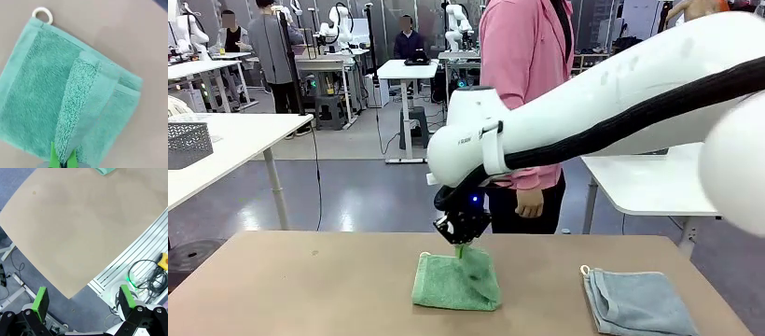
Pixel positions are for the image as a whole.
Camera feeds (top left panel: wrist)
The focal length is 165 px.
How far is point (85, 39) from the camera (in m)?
0.21
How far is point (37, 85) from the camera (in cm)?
20.3
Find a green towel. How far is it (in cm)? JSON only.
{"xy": [55, 99], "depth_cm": 20.8}
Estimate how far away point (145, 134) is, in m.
0.24
